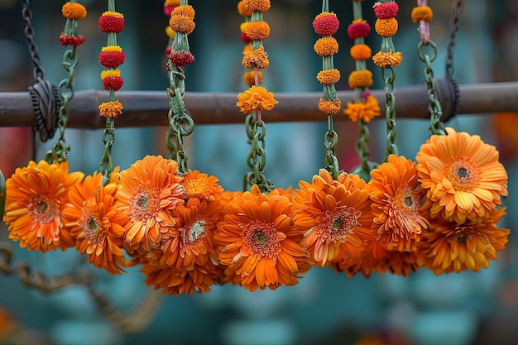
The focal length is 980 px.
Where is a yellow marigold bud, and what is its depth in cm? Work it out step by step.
Position in the image: (256, 100)
Edge pixels: (236, 103), (275, 99)
Size in pixels = √((275 - 236)² + (103 - 99)²) = 39 px
Physical size ≈ 4.3 cm
Distance from the camera = focal length · physical size / size in pixels = 980 · 4.3 / 39 = 108.1 cm
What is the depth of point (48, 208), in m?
1.109
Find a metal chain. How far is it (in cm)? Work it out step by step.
Position in the image: (64, 108)
Edge pixels: (56, 160), (73, 45)
Size in pixels = √((73 - 56)² + (160 - 45)²) = 116 px
Physical size ≈ 13.7 cm
Distance from the camera = focal length · physical size / size in pixels = 980 · 13.7 / 116 = 115.7 cm
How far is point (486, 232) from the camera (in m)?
1.086
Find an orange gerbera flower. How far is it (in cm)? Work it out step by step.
Position in the image: (261, 240)
Edge pixels: (245, 192), (276, 287)
Size in pixels = √((276 - 245)² + (287 - 192)²) = 100 px
Physical size ≈ 10.6 cm
Distance from the camera = focal length · physical size / size in pixels = 980 · 10.6 / 100 = 103.9 cm
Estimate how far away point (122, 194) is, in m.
1.044
